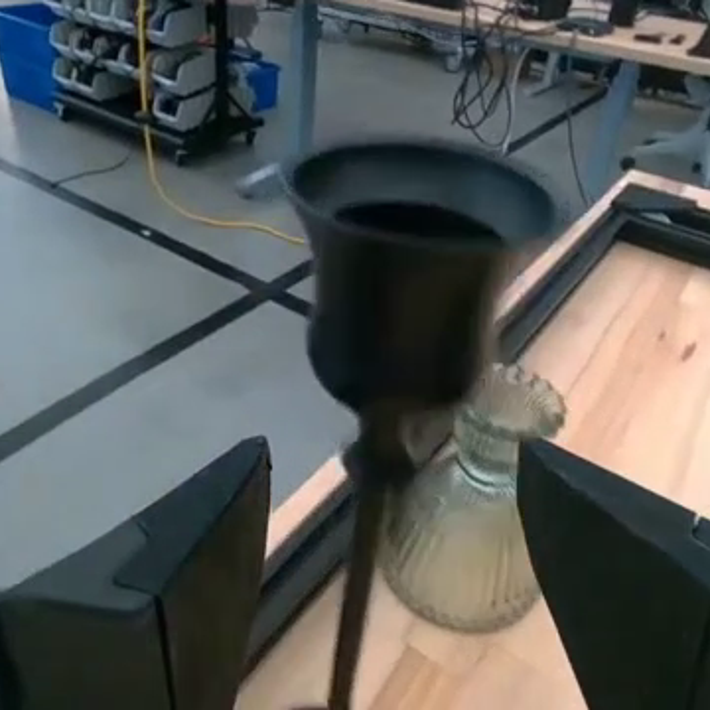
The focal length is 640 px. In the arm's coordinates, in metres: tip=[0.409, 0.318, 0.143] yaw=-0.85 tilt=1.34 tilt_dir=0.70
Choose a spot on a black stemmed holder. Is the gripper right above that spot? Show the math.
Black stemmed holder: at (413, 257)
Going straight down, the gripper lands at: (399, 471)
Error right in the picture ≈ -0.005 m (measured parallel to the ground, though from here the point appears right of the landing spot)
Error up in the picture ≈ -0.017 m (measured parallel to the ground, though from here the point appears above the landing spot)
Picture right, in the arm's axes = (cos(yaw), sin(yaw)) = (cos(-0.85), sin(-0.85)) = (0.660, -0.751)
Picture up, in the arm's axes = (-sin(yaw), cos(yaw)) = (0.751, 0.660)
Move = error right × picture right + error up × picture up = -0.005 × (0.660, -0.751) + (-0.017) × (0.751, 0.660) = (-0.016, -0.007) m
Target = tip + move = (0.409, 0.318) + (-0.016, -0.007) = (0.393, 0.311) m
Distance to move = √((-0.016)² + (-0.007)²) = 0.017 m
Lined up (within 0.02 m)? 0.017 < 0.02, so yes
